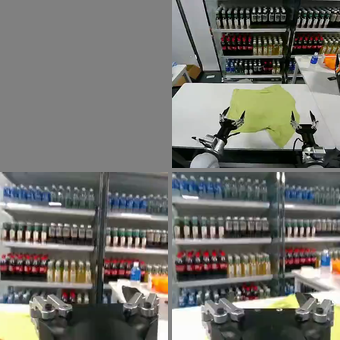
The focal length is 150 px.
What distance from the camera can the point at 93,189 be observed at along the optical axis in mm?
1414

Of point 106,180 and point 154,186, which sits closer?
point 106,180

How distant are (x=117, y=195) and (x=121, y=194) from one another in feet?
0.21

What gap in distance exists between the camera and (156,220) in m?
1.45

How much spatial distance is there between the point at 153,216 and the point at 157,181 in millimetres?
336

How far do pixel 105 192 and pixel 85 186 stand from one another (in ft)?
0.82

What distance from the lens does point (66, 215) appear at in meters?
1.42

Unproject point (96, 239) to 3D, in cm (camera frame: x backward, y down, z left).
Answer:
(-131.5, -14.4, -10.6)

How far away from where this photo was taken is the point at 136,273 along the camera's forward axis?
3.283 feet

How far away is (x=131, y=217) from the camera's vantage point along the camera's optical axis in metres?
1.39

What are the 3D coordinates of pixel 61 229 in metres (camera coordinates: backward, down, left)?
(-1.412, -0.242, 0.212)

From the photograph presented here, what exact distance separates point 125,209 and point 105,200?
0.26m

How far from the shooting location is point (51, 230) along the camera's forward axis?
4.584 ft

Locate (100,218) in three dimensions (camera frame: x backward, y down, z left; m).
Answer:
(-1.285, -0.318, -0.138)

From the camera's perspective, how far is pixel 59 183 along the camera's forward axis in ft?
4.61

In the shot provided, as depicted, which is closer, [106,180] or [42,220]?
[106,180]

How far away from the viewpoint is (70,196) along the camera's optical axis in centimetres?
142.5

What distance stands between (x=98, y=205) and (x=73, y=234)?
1.103 ft

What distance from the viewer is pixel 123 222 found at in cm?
146.0

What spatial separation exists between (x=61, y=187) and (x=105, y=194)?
42.0 centimetres
